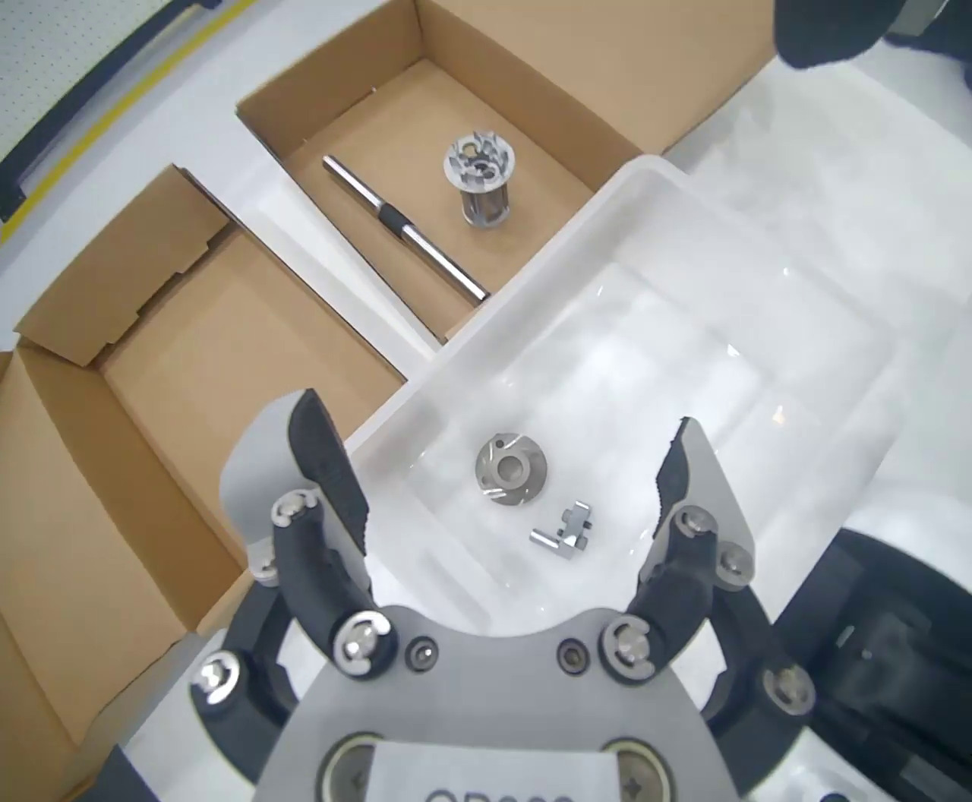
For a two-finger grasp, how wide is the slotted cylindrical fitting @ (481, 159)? The slotted cylindrical fitting @ (481, 159) has a width of 4.7 centimetres.
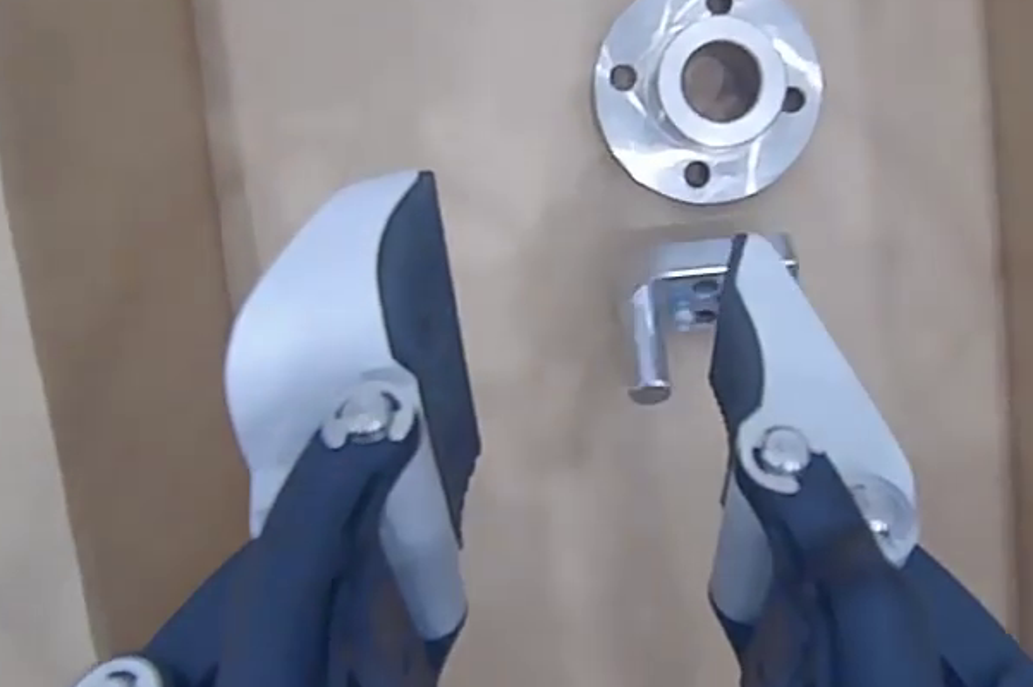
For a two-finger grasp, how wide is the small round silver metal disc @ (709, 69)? The small round silver metal disc @ (709, 69) has a width of 5.5 centimetres.
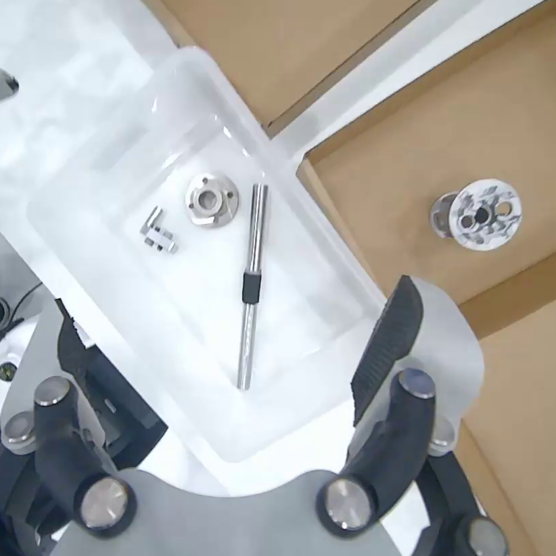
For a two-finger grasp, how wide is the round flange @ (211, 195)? The round flange @ (211, 195) has a width of 5.5 centimetres.
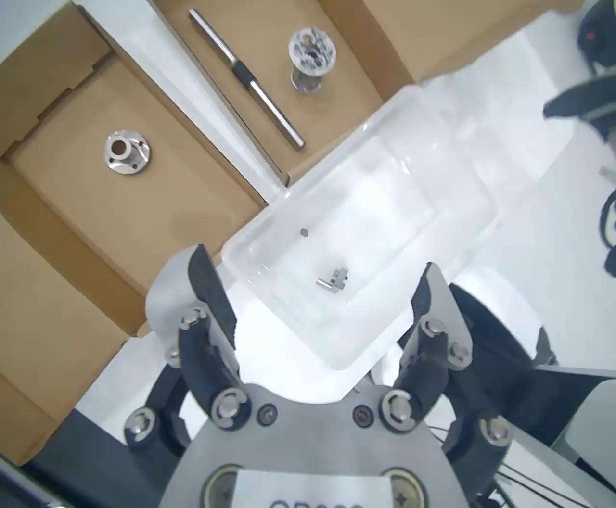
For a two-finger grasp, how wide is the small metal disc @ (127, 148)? The small metal disc @ (127, 148) has a width of 5.6 centimetres.
